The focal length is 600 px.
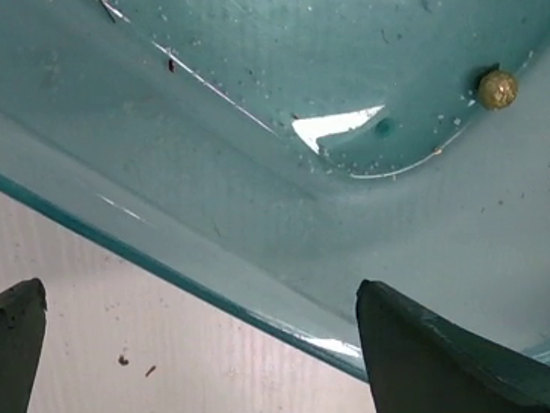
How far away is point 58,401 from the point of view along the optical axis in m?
0.238

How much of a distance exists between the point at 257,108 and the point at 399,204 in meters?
0.076

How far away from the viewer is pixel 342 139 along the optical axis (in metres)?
0.227

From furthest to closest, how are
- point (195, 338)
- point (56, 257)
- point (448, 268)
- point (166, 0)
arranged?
point (448, 268), point (195, 338), point (56, 257), point (166, 0)

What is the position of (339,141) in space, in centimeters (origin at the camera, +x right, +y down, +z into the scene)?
(2.3, -2.4, 22.6)

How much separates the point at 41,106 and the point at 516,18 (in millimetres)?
172

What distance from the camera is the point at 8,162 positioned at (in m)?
0.190

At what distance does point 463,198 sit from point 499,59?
0.057 metres

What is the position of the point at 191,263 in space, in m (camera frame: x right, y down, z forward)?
(-0.033, 0.022, 0.228)

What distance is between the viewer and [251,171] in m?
0.220

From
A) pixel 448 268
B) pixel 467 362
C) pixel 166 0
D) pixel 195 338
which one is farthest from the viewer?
pixel 448 268

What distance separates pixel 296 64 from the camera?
0.682 feet

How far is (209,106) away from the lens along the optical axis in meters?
0.204

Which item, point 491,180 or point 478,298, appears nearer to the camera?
point 491,180

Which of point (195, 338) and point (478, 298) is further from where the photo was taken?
point (478, 298)

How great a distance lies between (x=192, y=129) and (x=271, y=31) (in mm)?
42

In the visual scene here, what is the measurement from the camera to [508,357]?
98mm

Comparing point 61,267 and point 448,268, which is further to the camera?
point 448,268

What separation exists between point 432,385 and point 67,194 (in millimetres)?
143

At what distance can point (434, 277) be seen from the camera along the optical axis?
27.3 cm

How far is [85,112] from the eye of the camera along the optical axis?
0.191 meters

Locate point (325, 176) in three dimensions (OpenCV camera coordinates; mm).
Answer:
(19, -11, 231)

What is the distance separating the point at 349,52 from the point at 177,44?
0.200ft
